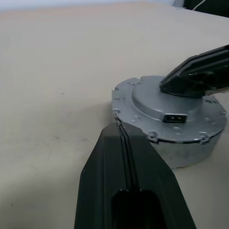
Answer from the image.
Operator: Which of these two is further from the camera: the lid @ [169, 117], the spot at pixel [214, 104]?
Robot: the spot at pixel [214, 104]
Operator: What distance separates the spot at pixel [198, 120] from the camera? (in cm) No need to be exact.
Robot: 16 centimeters
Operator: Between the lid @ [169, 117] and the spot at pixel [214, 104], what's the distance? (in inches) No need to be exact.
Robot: 2 inches
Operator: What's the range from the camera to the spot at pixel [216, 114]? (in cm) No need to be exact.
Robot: 16 centimeters
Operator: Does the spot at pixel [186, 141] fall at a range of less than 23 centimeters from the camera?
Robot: yes
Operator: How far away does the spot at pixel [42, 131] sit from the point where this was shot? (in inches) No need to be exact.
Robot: 7 inches
